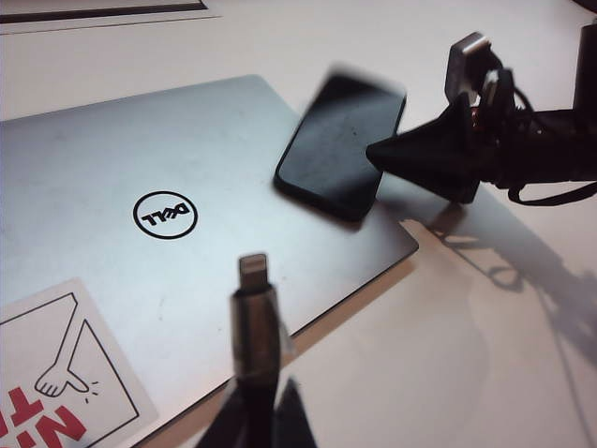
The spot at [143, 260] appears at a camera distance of 0.26m.
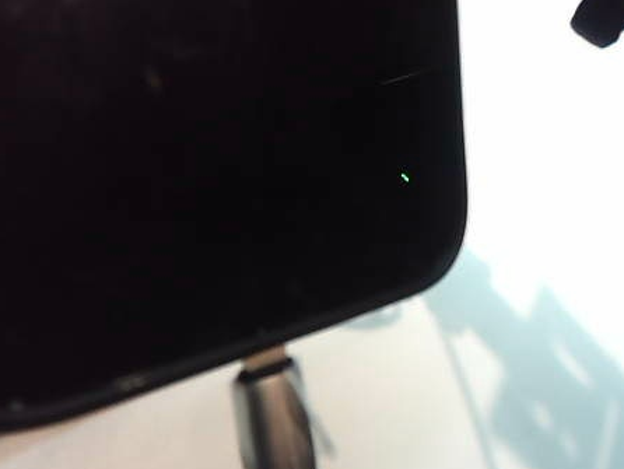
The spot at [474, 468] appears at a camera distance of 0.26m.
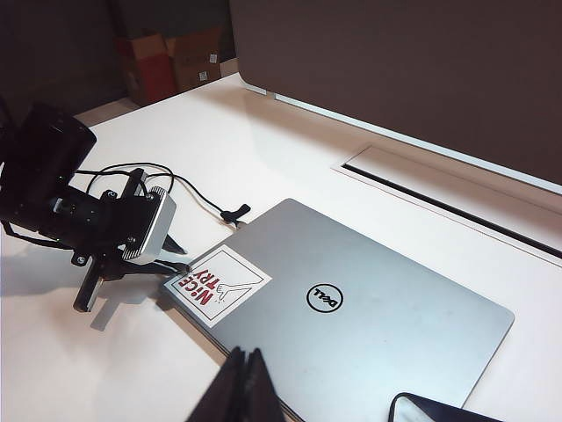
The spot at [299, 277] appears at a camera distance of 0.47m.
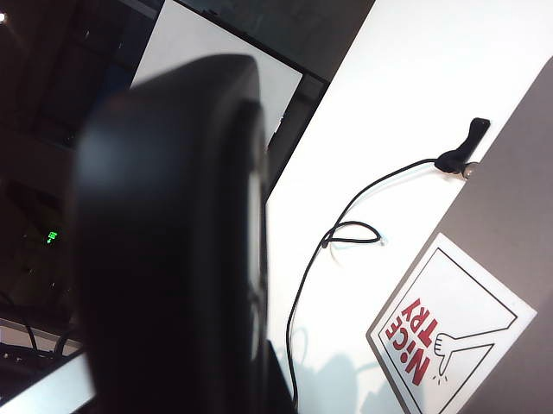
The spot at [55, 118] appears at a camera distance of 3.84m.
